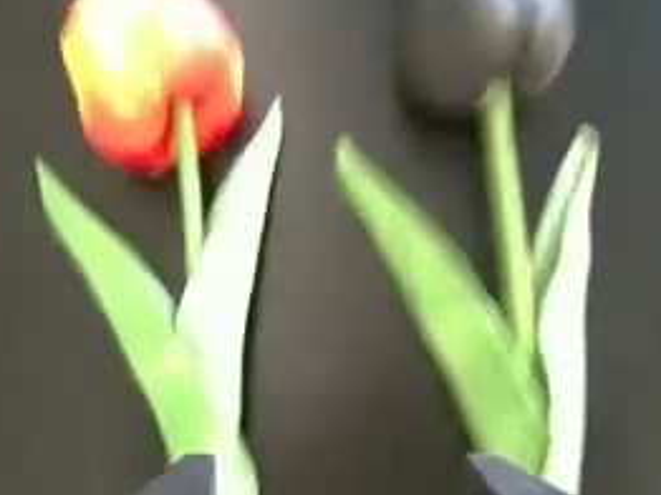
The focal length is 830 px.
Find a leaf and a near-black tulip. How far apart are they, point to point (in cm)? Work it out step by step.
Leaf: pixel (455, 314), depth ≈ 16.8 cm
Near-black tulip: pixel (490, 6), depth ≈ 15.3 cm
Difference in the image plane ≈ 5.7 cm
Depth difference = 16.8 - 15.3 = 1.5 cm
Straight-line distance = √(difference in the image plane² + depth difference²) = √(5.7² + 1.5²) = 5.9 cm
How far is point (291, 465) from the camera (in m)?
0.180
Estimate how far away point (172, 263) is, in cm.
18.6
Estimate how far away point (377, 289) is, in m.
0.181
